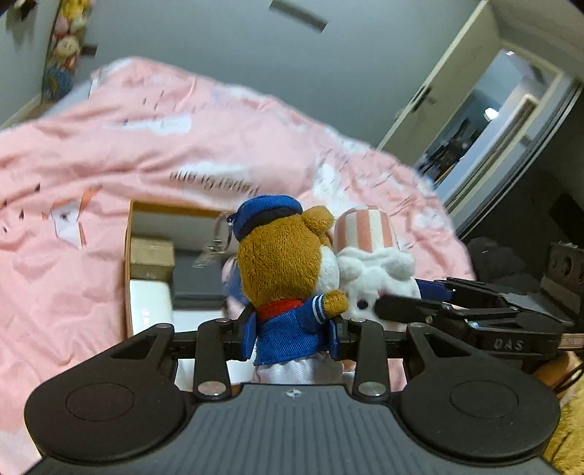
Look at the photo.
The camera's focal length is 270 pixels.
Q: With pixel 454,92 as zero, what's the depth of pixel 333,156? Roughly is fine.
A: Approx. -995 mm.
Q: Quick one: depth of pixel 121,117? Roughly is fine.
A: Approx. 470 mm.
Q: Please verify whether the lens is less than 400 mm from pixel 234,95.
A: No.
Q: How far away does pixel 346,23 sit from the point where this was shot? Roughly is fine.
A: Approx. 1453 mm.
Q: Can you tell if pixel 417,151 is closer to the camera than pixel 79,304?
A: No.
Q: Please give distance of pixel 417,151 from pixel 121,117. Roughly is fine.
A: Approx. 2444 mm.
